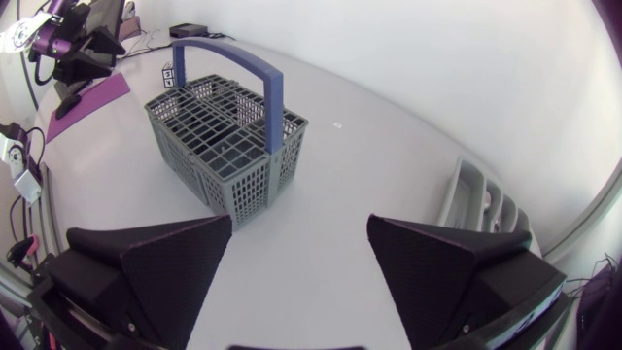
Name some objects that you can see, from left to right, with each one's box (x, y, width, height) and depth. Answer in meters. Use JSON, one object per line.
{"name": "black and white cube", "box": [162, 62, 13, 26], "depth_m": 0.498}
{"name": "black box", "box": [169, 23, 39, 15], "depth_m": 0.848}

